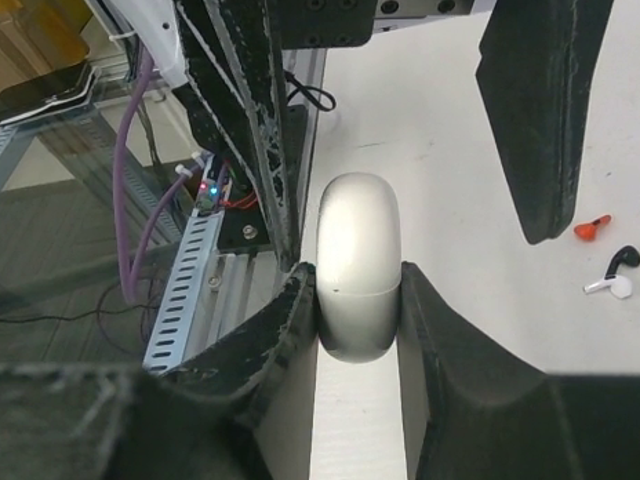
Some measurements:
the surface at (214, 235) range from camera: 21.4in
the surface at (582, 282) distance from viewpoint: 15.1in
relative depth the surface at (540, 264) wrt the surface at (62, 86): -15.0in
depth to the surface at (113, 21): 29.6in
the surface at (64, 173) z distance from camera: 32.3in
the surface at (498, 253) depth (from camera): 16.6in
